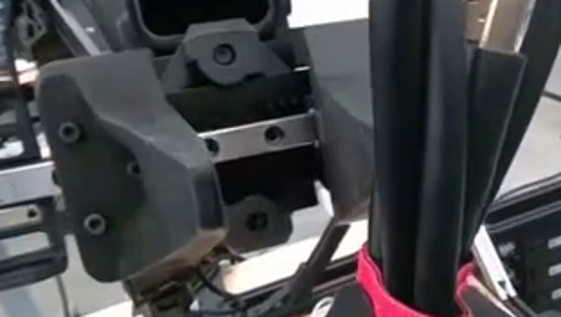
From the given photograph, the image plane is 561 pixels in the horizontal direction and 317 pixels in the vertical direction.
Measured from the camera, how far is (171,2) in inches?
7.81

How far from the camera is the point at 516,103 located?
0.294 feet

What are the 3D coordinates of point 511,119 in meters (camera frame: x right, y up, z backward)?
(0.037, 0.006, -0.089)

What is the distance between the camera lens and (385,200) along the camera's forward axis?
0.271ft

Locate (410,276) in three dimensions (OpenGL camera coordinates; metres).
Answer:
(0.019, -0.018, -0.084)

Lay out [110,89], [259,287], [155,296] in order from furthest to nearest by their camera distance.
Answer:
[259,287]
[155,296]
[110,89]

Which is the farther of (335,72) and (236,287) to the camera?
(236,287)

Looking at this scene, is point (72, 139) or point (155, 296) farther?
point (155, 296)

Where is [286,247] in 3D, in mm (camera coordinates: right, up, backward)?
(11, -136, -886)

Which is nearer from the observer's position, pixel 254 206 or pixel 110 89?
pixel 110 89

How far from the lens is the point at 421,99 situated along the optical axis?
0.078 metres

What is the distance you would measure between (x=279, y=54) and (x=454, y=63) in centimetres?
12.4

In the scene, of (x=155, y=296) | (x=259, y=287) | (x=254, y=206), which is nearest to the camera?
(x=254, y=206)

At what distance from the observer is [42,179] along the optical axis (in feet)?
0.565

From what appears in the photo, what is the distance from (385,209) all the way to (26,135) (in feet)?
0.423

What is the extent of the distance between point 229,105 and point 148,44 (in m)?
0.037

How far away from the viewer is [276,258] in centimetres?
84.8

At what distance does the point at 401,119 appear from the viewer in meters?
0.078

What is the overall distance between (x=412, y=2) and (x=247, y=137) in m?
0.111

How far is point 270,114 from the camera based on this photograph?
187 millimetres

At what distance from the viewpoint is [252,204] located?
193 mm

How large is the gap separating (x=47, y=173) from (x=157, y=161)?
0.072 m

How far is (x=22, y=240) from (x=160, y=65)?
69mm
